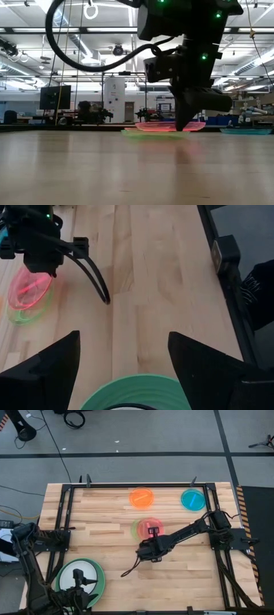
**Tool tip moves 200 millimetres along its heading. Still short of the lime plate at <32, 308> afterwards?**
Yes

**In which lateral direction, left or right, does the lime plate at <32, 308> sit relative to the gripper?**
Left

